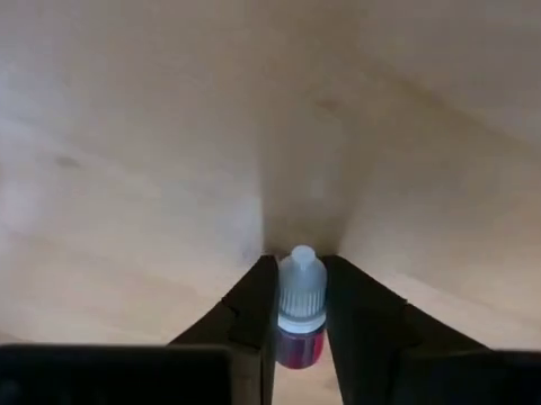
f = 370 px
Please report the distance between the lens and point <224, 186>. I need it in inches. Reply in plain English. The z-distance from the camera to point <224, 186> is 3.8in.
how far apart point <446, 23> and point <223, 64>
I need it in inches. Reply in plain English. The estimated distance from point <223, 64> to point <446, 23> is 1.7in.
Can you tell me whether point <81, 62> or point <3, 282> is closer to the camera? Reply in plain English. Of point <81, 62> and point <3, 282>, the shallower in depth is point <81, 62>.
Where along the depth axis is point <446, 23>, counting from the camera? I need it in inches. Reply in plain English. In camera coordinates, point <446, 23> has a depth of 2.7in.
